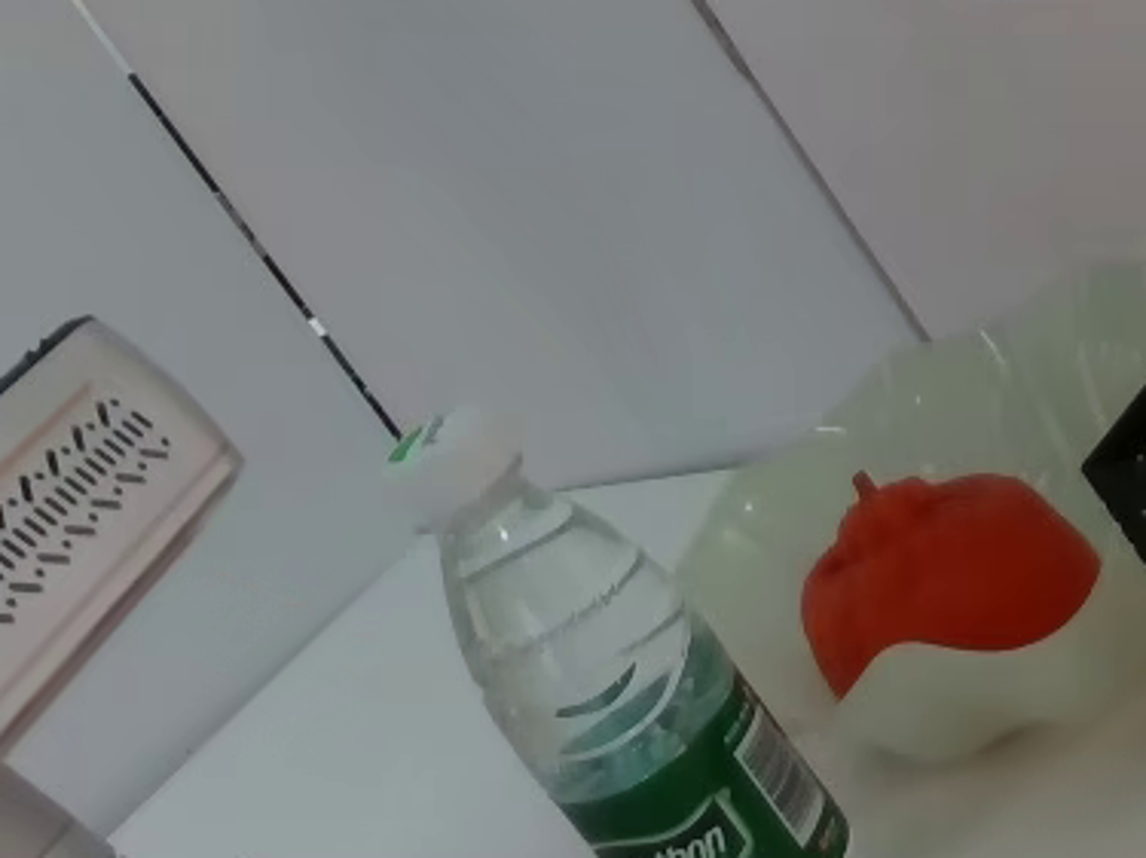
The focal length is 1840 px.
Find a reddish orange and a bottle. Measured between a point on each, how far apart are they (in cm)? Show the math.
Reddish orange: at (948, 572), depth ≈ 52.3 cm
Bottle: at (643, 755), depth ≈ 45.5 cm
Gap in the image plane ≈ 10.1 cm
Depth gap = 52.3 - 45.5 = 6.8 cm
Distance = sqrt(gap in the image plane^2 + depth gap^2) = sqrt(10.1^2 + 6.8^2) = 12.2 cm
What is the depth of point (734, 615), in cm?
60.9
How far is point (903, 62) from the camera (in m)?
0.629
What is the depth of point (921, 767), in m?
0.542
